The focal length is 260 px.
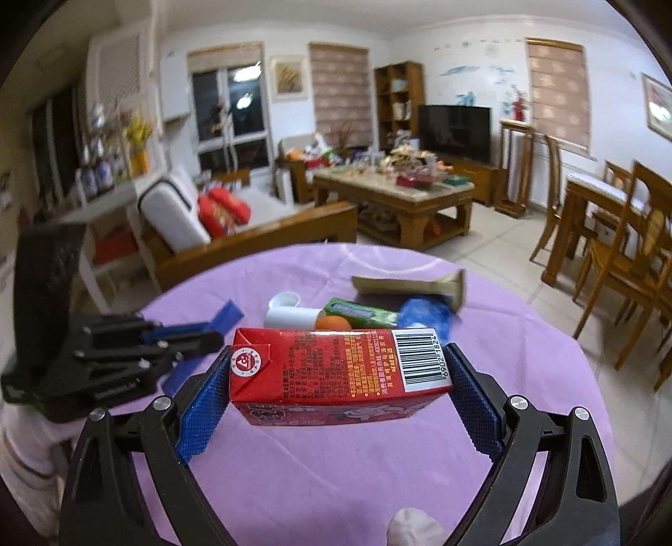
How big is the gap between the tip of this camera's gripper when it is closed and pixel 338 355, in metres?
0.04

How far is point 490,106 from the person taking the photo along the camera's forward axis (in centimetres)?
235.0

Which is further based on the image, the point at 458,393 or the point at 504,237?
the point at 504,237

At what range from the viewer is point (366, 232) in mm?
2066

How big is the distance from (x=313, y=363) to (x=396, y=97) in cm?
435.1

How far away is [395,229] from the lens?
6.253 feet

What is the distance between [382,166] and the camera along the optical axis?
2.09m

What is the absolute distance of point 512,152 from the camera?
2272 millimetres

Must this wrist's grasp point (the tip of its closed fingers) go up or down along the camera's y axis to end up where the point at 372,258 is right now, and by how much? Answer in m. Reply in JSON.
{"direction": "up", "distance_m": 0.069}

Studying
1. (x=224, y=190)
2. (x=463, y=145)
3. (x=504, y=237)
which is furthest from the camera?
(x=463, y=145)

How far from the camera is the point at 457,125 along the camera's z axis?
260.7 centimetres

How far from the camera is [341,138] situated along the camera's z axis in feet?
11.25

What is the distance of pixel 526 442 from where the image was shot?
4.6cm

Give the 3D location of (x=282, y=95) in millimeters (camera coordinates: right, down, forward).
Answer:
(-764, -2570, 2872)

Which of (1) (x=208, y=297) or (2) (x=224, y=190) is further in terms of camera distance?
(2) (x=224, y=190)

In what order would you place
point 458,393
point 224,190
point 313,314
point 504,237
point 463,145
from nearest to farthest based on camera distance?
point 458,393 → point 313,314 → point 224,190 → point 504,237 → point 463,145

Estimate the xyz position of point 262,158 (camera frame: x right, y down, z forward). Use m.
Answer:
(-1.049, -1.712, 3.253)

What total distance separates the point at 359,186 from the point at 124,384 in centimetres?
198.1

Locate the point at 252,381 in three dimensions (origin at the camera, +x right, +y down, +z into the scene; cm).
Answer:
(-2.9, 3.5, 8.2)

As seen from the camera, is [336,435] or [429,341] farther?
[336,435]

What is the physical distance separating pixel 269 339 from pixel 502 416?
3.39 inches

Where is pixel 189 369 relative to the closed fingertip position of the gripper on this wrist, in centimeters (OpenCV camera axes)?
(-9.9, 2.2, 1.5)

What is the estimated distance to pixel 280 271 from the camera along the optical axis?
0.37 m

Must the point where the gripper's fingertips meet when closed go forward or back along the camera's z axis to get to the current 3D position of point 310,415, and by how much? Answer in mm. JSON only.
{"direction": "back", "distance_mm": 38}

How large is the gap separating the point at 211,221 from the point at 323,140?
284.6 cm

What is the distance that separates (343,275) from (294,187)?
2.86 metres

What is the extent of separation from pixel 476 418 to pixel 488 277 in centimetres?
170.1
